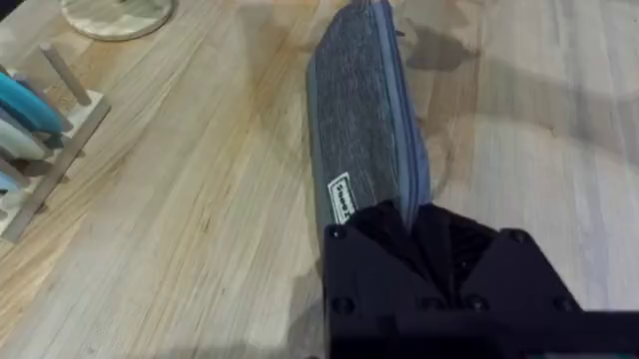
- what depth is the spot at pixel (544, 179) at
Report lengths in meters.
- 0.319 meters
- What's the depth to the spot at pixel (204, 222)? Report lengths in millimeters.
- 267 millimeters
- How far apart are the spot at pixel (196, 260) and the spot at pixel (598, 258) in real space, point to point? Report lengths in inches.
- 12.2 inches
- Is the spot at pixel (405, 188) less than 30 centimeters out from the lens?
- Yes
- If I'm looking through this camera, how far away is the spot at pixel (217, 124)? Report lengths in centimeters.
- 31.0 centimeters
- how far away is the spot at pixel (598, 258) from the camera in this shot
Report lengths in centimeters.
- 28.8 centimeters
